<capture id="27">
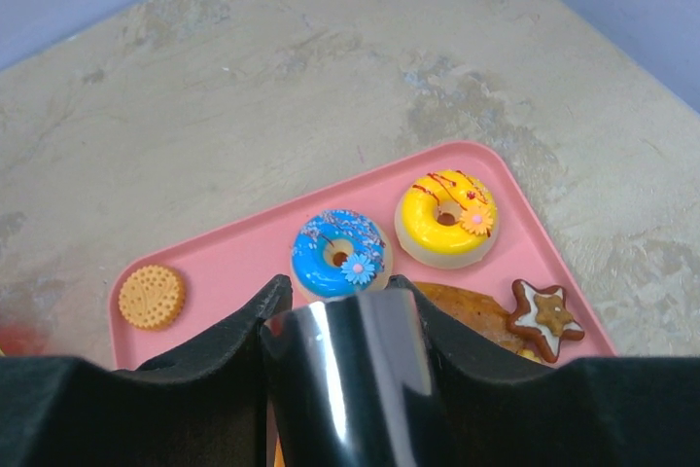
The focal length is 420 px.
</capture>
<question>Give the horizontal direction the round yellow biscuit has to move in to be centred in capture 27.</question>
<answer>right</answer>
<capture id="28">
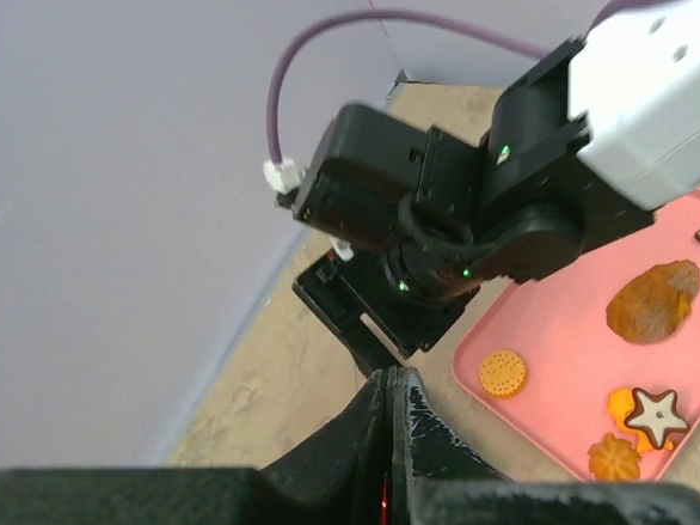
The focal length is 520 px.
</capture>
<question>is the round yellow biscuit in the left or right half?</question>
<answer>right</answer>
